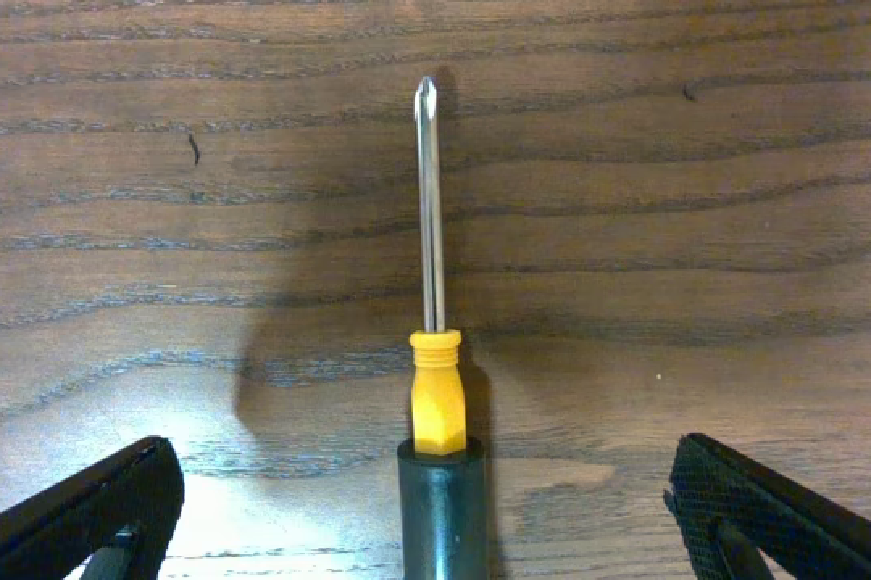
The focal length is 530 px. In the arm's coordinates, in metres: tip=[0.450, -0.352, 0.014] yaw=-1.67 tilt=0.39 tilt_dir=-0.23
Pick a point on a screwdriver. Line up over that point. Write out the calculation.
Screwdriver: pixel (441, 453)
Where the gripper would land: (413, 462)
Offset right in the image ≈ 0.006 m
Offset up in the image ≈ 0.002 m
Image right, in the arm's axes = (cos(yaw), sin(yaw)) = (cos(-1.67), sin(-1.67)) = (-0.099, -0.995)
Image up, in the arm's axes = (-sin(yaw), cos(yaw)) = (0.995, -0.099)
Move = offset right * image right + offset up * image up = 0.006 * (-0.099, -0.995) + 0.002 * (0.995, -0.099) = (0.001, -0.006) m
Goal = tip + move = (0.450, -0.352) + (0.001, -0.006) = (0.451, -0.358) m
Length of the move = sqrt(0.001^2 + (-0.006)^2) = 0.006 m
Lined up already (within 0.02 m)? 0.006 < 0.02, so yes
